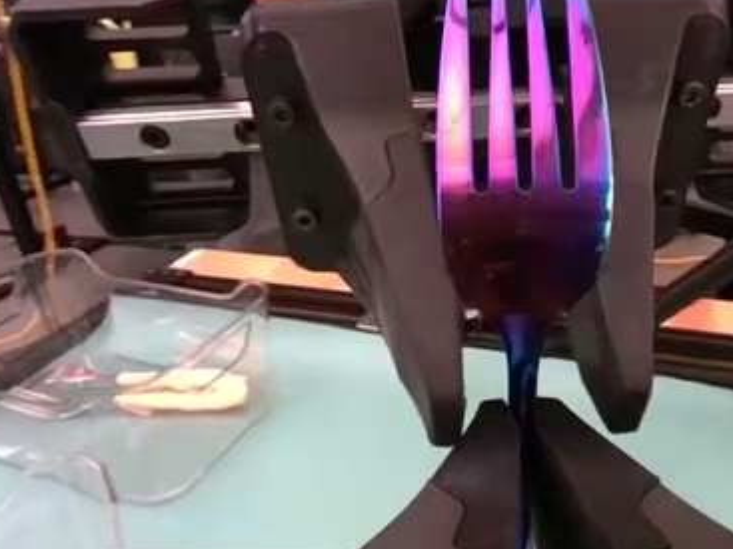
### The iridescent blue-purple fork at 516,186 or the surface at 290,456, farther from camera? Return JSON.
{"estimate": "surface at 290,456"}

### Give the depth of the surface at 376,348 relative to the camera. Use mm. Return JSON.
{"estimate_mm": 621}

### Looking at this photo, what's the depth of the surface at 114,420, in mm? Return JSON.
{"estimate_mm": 563}

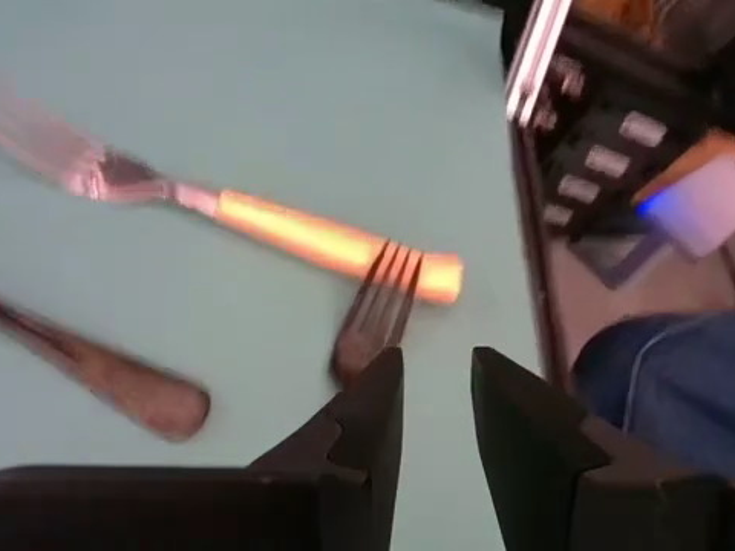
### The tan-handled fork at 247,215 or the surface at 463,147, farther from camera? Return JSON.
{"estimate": "surface at 463,147"}

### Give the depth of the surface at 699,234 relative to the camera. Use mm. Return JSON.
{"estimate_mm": 607}

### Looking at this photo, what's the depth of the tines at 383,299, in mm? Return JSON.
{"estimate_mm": 215}

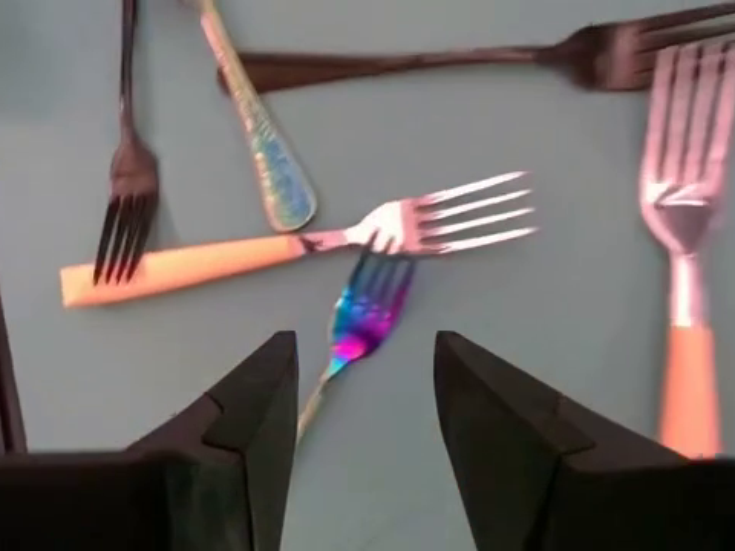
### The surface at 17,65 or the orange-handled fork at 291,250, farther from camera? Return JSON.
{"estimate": "surface at 17,65"}

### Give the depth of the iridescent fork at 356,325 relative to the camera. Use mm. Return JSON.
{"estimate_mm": 199}

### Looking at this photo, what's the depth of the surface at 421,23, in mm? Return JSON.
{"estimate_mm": 204}

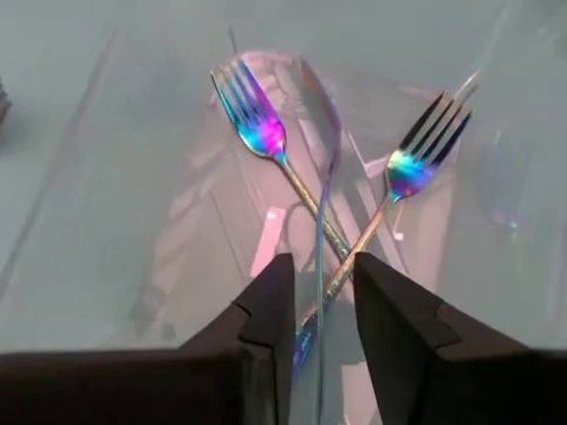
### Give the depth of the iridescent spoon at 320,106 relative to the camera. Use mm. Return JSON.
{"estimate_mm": 222}

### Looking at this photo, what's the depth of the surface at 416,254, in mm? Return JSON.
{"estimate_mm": 201}

